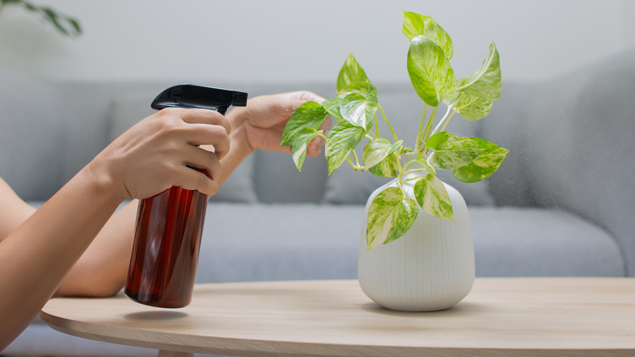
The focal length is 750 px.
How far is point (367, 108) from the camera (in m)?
0.79
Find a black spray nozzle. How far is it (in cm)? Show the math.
Pixel: (199, 98)
Edge pixels: (155, 98), (246, 99)
Size in pixels = sqrt((246 - 155)^2 + (99 - 98)^2) = 91 px
Physical size: about 9.4 cm
Distance = focal length * physical size / size in pixels = 750 * 9.4 / 91 = 77.5 cm
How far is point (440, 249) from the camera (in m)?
0.81
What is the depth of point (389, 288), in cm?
81.3
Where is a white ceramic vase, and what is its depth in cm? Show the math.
Pixel: (421, 260)
Edge pixels: (369, 296), (470, 224)
Size in pixels = sqrt((470 - 369)^2 + (296 - 224)^2) = 124 px
Physical size: about 13.5 cm
Distance = focal length * physical size / size in pixels = 750 * 13.5 / 124 = 81.7 cm
